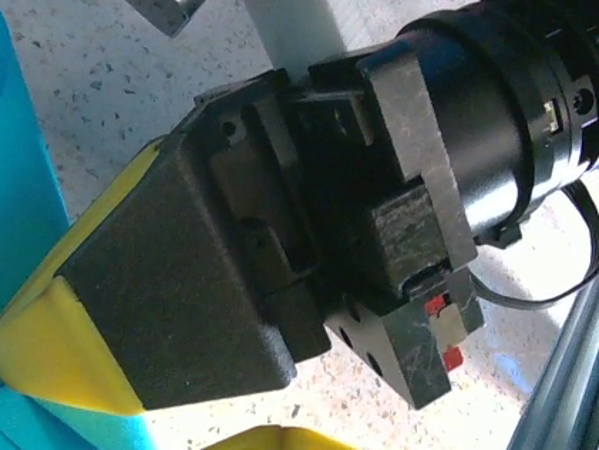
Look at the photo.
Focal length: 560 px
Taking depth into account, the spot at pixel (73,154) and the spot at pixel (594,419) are 349 mm apart.
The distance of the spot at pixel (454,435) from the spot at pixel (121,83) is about 206 mm.
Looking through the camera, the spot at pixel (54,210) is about 150 mm away.
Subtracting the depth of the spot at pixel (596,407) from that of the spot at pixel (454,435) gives -112 mm.
